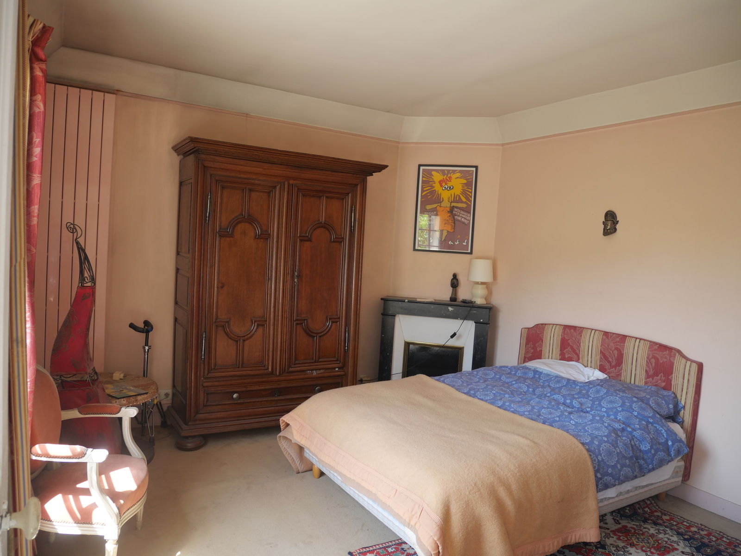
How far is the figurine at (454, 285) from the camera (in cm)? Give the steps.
Endpoints: (455, 272), (454, 301)
True span: about 27.0 cm
Span in the image = sqrt((455 - 454)^2 + (301 - 272)^2) = 29 px
Focal length: about 510 px
Distance = focal length * true span / span in the image = 510 * 27.0 / 29 = 474.8 cm
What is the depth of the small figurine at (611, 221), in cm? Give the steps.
Endpoints: (612, 210), (606, 236)
True span: about 19.6 cm
Span in the image = sqrt((612 - 606)^2 + (236 - 210)^2) = 27 px
Distance = focal length * true span / span in the image = 510 * 19.6 / 27 = 370.2 cm
